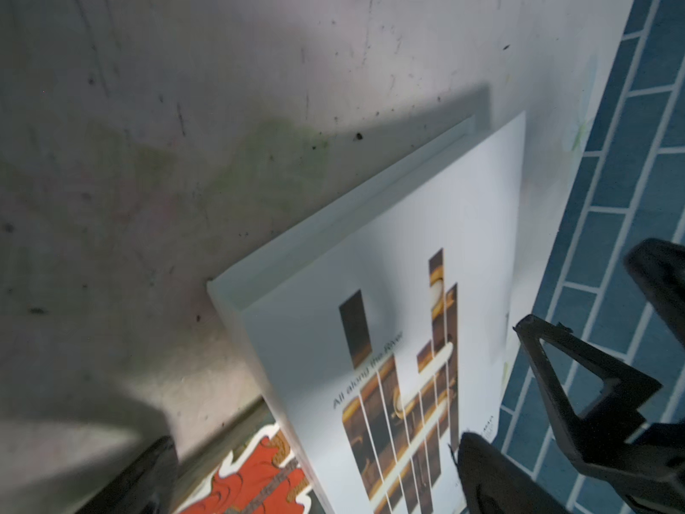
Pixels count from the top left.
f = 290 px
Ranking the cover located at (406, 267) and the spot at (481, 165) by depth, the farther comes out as the spot at (481, 165).
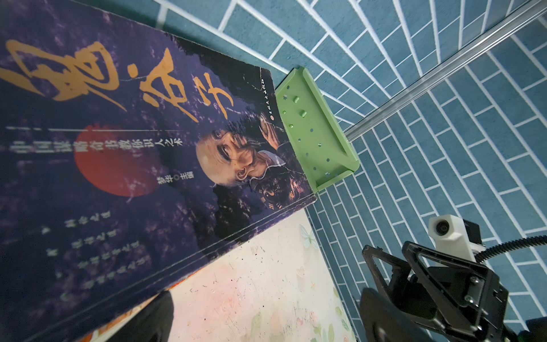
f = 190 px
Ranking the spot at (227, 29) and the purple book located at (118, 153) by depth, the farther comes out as the spot at (227, 29).
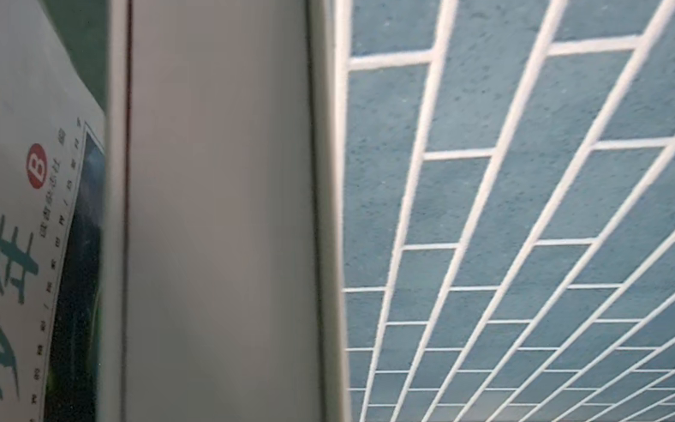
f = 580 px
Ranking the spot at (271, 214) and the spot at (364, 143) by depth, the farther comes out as the spot at (364, 143).
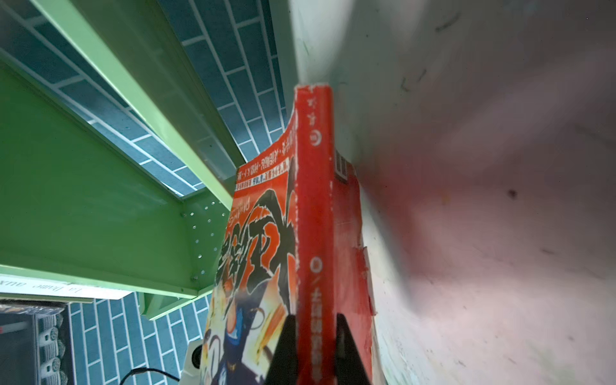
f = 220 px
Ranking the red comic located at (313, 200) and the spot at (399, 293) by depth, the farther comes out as the spot at (399, 293).
